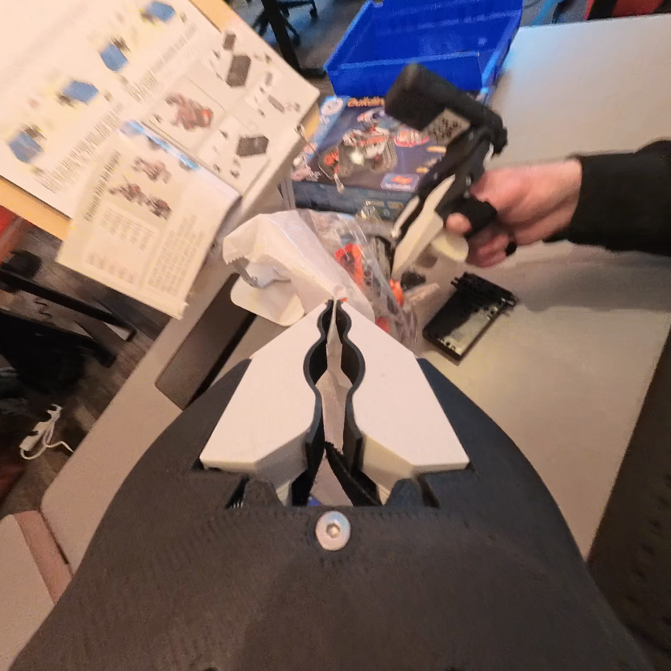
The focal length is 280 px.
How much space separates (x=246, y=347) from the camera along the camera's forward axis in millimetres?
477

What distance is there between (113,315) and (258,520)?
2.179 meters

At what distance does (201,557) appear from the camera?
0.046m

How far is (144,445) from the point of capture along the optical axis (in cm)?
46.7

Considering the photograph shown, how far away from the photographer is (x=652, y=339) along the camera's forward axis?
0.309 meters

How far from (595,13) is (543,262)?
1259 mm

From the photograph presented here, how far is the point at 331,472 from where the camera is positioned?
1.186 feet

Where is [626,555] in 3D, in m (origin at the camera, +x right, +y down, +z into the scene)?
(0.253, 0.191, 0.245)

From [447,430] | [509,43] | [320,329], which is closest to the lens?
[447,430]

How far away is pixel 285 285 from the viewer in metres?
0.496

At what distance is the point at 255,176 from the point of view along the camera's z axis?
34.2 cm

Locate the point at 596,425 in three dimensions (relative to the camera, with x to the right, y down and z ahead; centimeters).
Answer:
(27.6, 9.5, 29.8)

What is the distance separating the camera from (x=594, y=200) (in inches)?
9.99

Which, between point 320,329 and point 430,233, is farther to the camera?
point 430,233

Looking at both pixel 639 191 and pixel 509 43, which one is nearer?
pixel 639 191

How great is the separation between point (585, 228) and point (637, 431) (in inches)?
8.21

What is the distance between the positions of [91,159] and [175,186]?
0.285ft

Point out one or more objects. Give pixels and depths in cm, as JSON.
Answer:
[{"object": "table", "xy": [566, 348], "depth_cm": 33.2}, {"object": "open booklet", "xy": [145, 145], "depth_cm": 28.7}, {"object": "box", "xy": [366, 156], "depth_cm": 46.9}]
